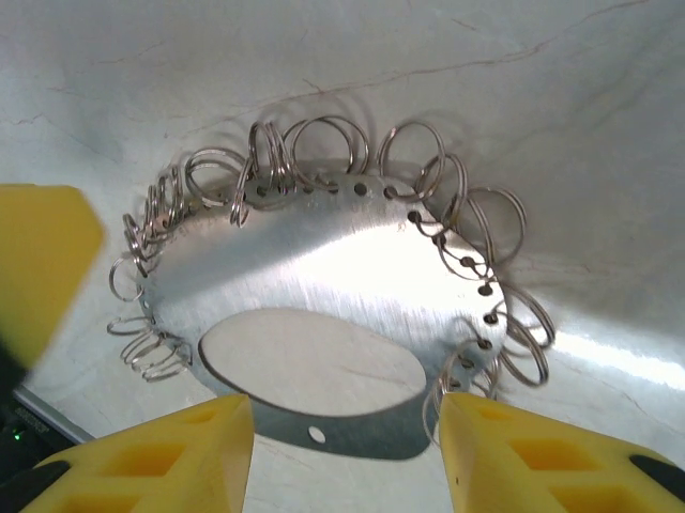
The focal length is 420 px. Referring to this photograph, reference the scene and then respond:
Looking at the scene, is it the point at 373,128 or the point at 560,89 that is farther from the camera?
the point at 373,128

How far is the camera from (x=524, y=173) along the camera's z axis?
0.11 metres

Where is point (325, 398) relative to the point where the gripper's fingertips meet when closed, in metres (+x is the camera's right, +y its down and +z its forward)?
(-0.006, 0.022, 0.078)

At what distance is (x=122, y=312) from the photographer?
23.3cm

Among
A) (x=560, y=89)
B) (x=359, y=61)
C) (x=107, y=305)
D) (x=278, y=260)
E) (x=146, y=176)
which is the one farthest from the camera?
(x=107, y=305)

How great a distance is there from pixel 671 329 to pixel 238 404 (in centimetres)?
10.3

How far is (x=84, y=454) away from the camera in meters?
0.07

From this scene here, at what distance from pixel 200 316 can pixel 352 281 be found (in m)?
0.09

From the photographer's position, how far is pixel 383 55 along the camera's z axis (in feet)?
0.38

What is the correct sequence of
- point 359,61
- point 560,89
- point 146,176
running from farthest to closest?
point 146,176 > point 359,61 > point 560,89

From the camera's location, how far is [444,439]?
91 mm

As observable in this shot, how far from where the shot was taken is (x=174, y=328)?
0.21 m

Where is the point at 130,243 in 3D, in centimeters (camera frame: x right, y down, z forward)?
(-10.2, -0.7, 20.5)

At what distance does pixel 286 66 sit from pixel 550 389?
0.413 ft

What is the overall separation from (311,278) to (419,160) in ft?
0.19

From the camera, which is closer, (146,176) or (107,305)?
(146,176)

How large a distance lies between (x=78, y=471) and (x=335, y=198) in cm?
9.8

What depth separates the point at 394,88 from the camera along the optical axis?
116 millimetres

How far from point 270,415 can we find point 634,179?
6.49 inches

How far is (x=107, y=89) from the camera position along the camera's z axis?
0.18 metres

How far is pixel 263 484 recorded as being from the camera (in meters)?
0.21

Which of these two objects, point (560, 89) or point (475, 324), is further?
point (475, 324)

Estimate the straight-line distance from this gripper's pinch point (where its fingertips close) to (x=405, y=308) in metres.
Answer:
0.05

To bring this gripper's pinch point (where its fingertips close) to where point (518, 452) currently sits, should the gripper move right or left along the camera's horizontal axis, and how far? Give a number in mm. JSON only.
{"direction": "right", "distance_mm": 29}

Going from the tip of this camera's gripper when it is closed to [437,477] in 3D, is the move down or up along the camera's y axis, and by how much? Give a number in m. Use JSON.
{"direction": "down", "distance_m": 0.046}

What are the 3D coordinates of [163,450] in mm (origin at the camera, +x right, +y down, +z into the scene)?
(-30, 33, 72)

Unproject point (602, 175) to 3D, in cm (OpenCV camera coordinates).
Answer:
(6.2, -1.9, 9.8)
